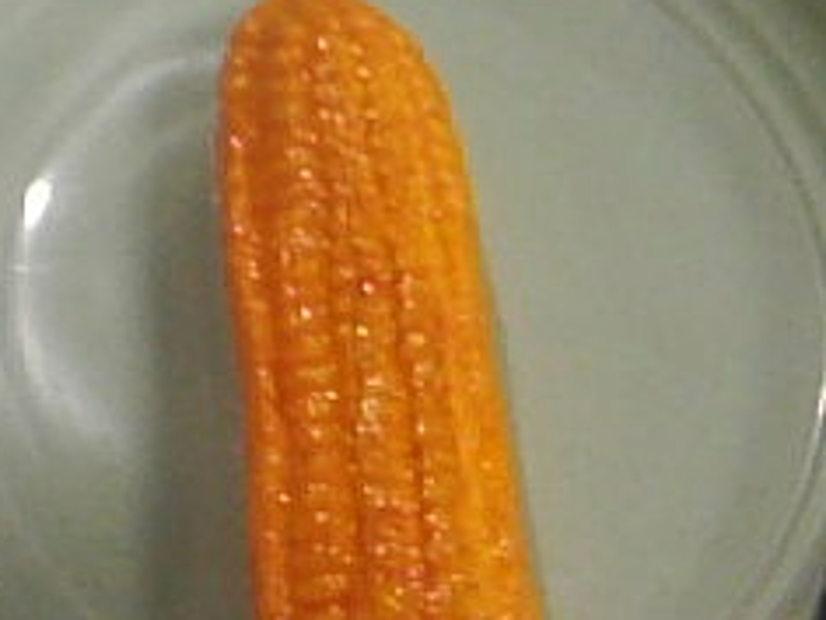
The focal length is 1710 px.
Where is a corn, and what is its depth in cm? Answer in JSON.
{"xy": [393, 590], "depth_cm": 23.2}
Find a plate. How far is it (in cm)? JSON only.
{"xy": [743, 246], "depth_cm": 29.5}
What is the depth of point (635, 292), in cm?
29.1
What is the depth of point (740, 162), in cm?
30.0
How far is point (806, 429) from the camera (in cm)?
28.1
